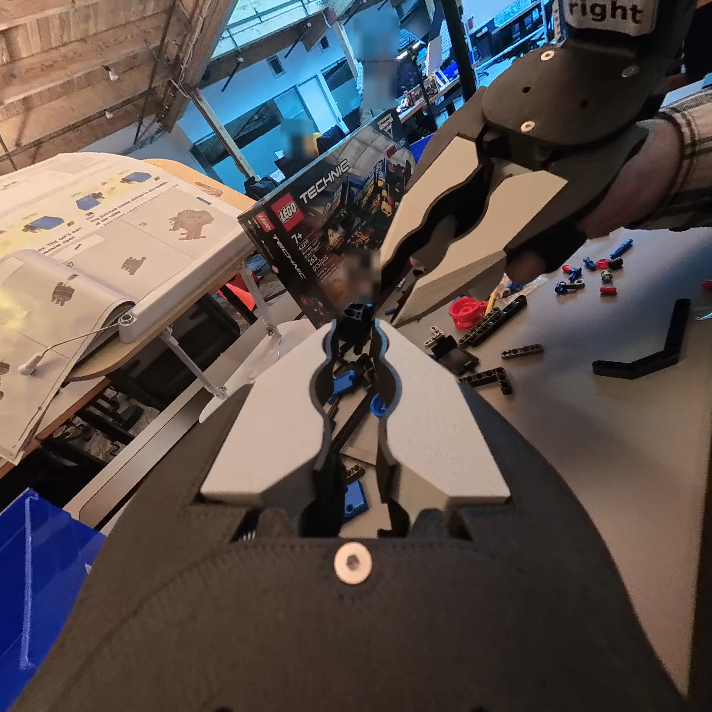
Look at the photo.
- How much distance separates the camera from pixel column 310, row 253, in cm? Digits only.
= 34.6
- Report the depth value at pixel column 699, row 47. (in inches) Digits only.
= 39.9
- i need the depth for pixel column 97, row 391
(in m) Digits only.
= 1.368
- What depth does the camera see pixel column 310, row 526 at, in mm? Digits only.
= 218
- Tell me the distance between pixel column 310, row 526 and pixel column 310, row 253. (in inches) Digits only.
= 10.8
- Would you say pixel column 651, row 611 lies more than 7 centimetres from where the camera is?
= Yes
